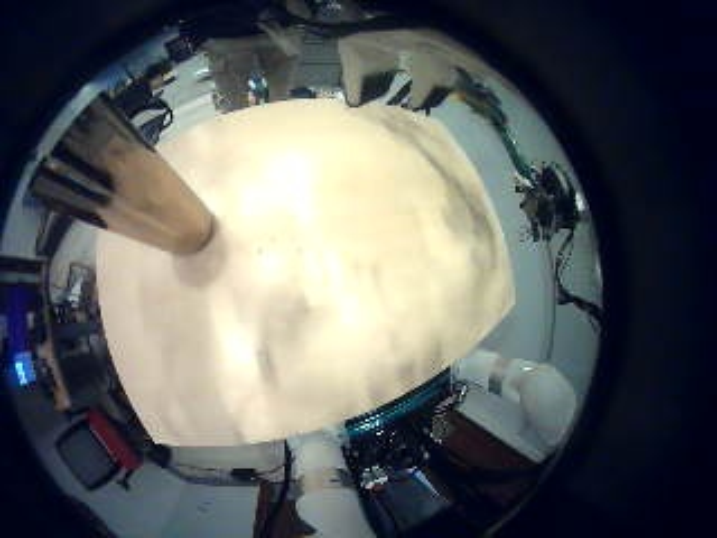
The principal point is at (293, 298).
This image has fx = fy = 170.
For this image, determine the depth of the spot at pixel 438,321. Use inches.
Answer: 10.8 in
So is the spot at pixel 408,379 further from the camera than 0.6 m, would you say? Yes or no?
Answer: No
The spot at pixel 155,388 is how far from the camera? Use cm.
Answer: 25.1 cm
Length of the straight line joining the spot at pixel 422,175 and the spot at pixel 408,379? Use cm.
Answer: 45.8 cm
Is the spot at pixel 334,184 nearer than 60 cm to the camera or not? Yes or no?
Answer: Yes
